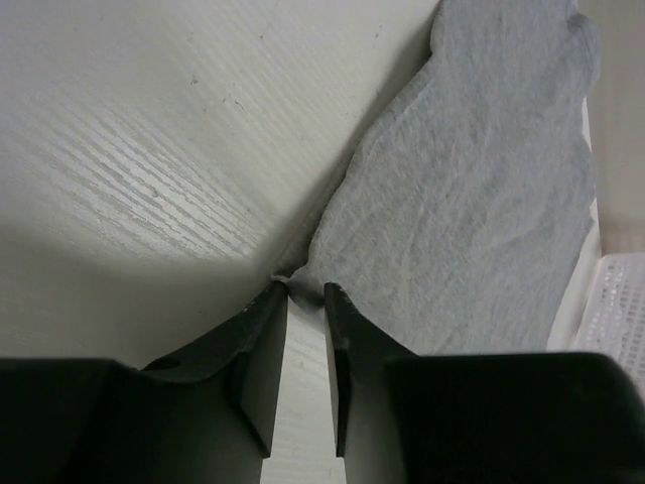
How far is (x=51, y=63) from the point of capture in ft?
0.30

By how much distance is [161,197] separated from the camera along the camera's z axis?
0.373 ft

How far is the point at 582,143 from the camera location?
429 mm

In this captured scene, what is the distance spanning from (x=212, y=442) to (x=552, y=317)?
521mm

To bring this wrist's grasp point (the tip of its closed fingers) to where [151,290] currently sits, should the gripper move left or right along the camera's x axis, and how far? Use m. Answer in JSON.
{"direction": "left", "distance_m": 0.044}

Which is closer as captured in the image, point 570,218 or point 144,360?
point 144,360

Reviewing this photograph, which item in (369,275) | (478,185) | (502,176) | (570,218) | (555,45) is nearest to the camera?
(369,275)

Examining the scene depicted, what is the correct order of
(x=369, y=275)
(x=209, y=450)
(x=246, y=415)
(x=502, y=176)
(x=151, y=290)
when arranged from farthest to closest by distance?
(x=502, y=176)
(x=369, y=275)
(x=151, y=290)
(x=246, y=415)
(x=209, y=450)

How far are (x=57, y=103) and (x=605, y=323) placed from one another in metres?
0.79

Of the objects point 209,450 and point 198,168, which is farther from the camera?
point 198,168

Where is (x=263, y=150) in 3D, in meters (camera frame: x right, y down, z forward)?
(-0.018, -0.034, 0.136)

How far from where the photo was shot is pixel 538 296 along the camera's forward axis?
16.43 inches

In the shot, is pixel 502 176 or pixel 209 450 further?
pixel 502 176

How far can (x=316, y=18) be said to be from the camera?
143mm

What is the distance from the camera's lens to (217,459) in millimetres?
69

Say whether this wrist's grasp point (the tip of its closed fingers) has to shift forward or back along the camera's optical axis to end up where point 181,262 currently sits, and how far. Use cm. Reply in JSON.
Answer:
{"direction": "back", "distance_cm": 2.8}

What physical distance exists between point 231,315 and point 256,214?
0.04 metres

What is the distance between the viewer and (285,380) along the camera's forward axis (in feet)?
0.54

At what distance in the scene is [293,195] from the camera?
0.490ft

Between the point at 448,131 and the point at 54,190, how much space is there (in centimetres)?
19.4

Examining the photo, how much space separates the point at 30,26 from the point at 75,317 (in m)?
0.07

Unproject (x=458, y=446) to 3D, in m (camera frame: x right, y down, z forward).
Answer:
(0.011, 0.015, 0.030)

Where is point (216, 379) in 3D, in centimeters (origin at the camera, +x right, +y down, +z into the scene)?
(-1.6, 2.2, 6.5)

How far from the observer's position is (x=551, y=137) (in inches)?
13.89

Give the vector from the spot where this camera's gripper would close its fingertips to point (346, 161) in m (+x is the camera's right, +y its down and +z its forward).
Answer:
(0.018, -0.053, 0.018)

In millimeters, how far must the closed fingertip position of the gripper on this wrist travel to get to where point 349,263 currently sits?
34

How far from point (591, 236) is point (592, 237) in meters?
0.01
